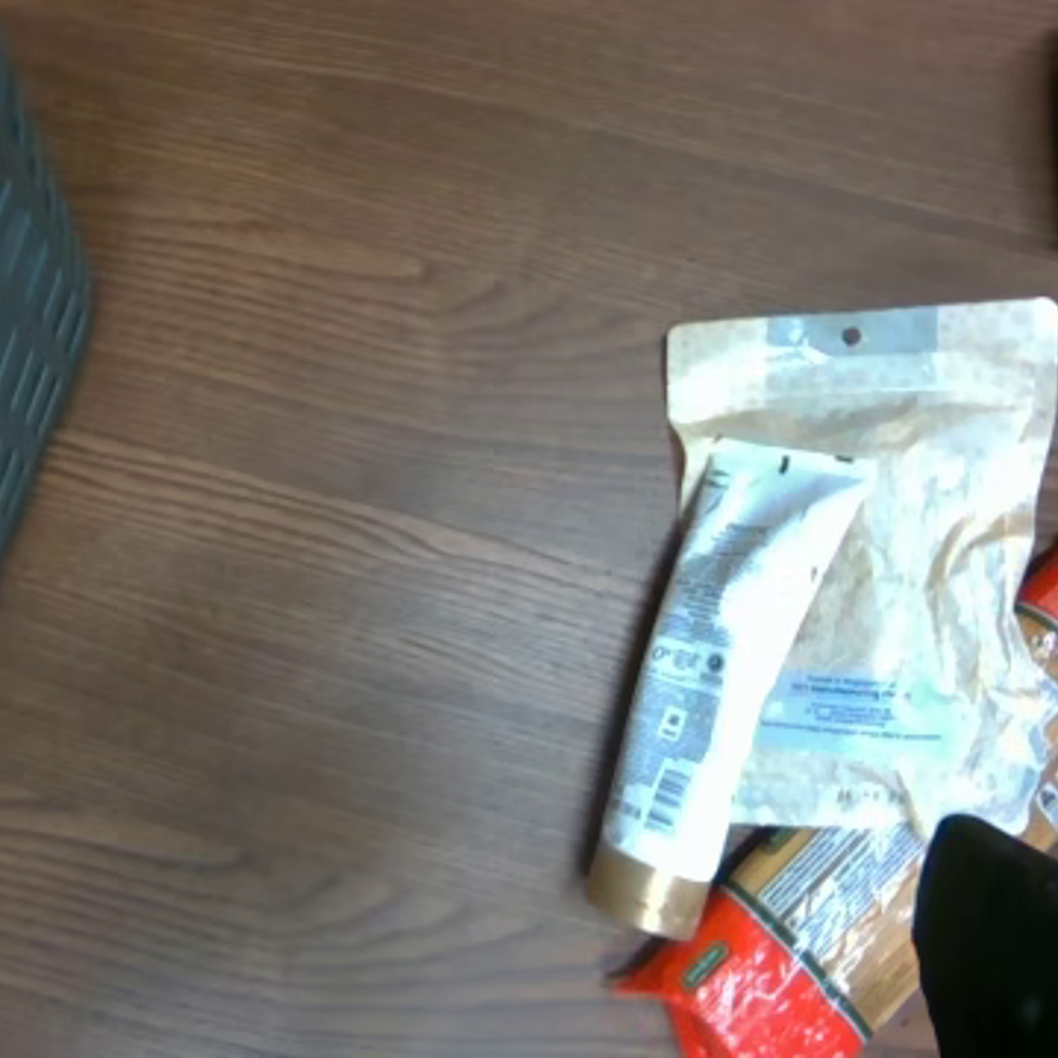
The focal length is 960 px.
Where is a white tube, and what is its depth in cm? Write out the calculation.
Location: (783, 495)
Opposite edges: (614, 914), (798, 450)
Apparent size = sqrt((798 - 614)**2 + (914 - 450)**2) = 499 px
Real size ~ 21.2 cm
Distance from the camera = focal length * real size / apparent size = 960 * 21.2 / 499 = 40.8 cm
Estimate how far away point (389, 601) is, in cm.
43.9
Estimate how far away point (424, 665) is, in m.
0.43
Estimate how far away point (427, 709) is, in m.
0.43
